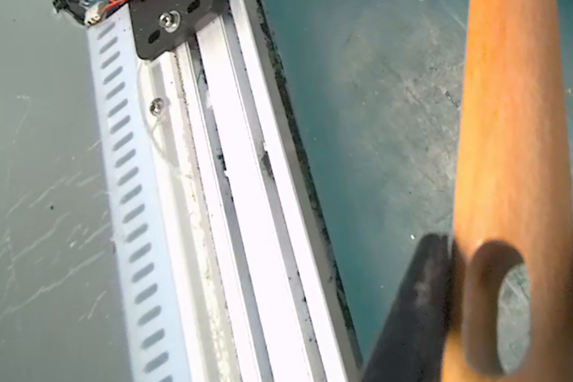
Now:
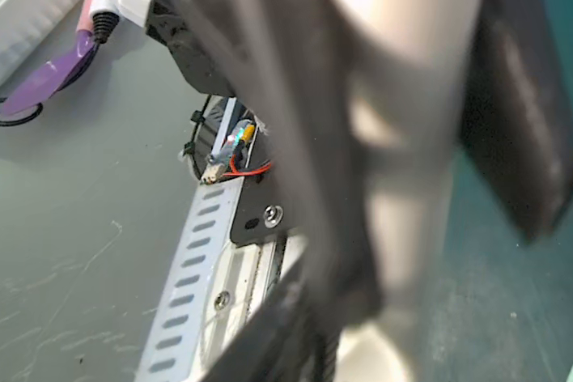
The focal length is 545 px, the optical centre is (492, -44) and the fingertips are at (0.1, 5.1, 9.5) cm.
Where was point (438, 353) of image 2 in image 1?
[365, 55]
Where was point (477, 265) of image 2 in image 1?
out of view
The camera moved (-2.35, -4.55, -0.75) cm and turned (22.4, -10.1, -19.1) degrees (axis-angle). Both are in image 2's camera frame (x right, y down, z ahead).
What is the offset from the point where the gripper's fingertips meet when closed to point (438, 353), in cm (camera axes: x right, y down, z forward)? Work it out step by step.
Match in image 1: (365, 55)
Lens distortion: small, but non-square pixels can throw off triangulation
Depth ≈ 28.3 cm
Right of the camera ≈ -2.8 cm
Down from the camera ≈ 19.3 cm
Offset = (right, down, depth) - fingertips = (-2.8, 19.3, 28.3) - (0.1, 5.1, 9.5) = (-2.9, 14.2, 18.8) cm
Between the fingers? no
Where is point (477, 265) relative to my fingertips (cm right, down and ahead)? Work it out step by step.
Match in image 1: out of view, so can't triangulate
Depth ≈ 30.7 cm
Right of the camera ≈ -0.9 cm
Down from the camera ≈ 16.3 cm
Offset = (right, down, depth) - fingertips = (-0.9, 16.3, 30.7) - (0.1, 5.1, 9.5) = (-1.0, 11.2, 21.2) cm
Between the fingers? no
